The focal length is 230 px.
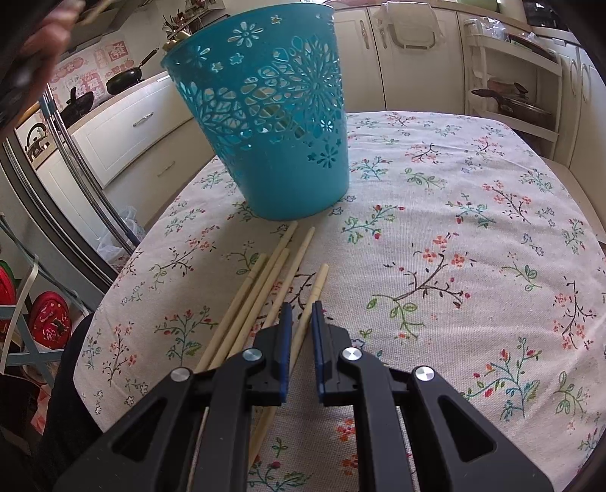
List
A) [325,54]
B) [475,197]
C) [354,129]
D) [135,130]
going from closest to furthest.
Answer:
[325,54]
[475,197]
[354,129]
[135,130]

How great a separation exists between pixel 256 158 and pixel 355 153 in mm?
140

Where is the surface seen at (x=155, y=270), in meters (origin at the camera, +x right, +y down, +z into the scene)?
(-0.143, 0.016, 0.193)

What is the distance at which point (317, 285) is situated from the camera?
0.140 m

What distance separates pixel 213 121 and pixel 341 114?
0.090 metres

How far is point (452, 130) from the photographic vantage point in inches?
9.35

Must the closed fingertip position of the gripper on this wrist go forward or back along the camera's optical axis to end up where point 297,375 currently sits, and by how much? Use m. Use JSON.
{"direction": "back", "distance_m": 0.022}

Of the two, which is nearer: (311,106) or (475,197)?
(311,106)

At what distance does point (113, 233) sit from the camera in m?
0.498

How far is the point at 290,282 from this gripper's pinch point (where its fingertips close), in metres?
0.028

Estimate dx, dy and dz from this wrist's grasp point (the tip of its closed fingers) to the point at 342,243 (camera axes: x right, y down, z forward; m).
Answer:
(0.026, -0.043, 0.030)

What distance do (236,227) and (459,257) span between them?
0.592 feet

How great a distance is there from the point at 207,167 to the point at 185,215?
0.385ft

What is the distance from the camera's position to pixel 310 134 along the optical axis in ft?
0.456

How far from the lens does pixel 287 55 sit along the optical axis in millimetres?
94

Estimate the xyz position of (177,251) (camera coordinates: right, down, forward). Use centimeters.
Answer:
(-12.4, -0.2, 20.5)

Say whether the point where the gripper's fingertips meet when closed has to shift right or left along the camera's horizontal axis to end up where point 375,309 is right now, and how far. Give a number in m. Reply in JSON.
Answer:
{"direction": "right", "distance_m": 0.039}

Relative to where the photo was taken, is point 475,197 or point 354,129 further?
point 354,129

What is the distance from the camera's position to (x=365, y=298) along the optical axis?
128 millimetres

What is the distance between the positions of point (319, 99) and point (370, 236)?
100 mm

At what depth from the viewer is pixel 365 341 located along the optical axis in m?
0.111

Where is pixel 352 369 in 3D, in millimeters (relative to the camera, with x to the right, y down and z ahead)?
(17, 39, 71)

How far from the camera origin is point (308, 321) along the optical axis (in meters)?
0.128

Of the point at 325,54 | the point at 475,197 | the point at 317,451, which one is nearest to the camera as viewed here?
the point at 317,451

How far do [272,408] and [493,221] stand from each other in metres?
0.195

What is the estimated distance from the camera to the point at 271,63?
9.6cm

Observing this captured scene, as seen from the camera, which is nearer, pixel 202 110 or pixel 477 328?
pixel 477 328
